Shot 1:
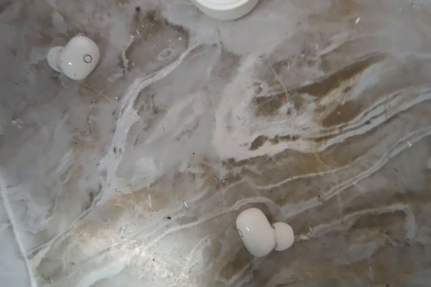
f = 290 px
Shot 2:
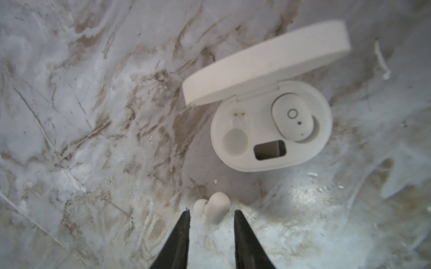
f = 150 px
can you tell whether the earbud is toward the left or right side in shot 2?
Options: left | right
right

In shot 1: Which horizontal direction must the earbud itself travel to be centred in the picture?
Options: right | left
right

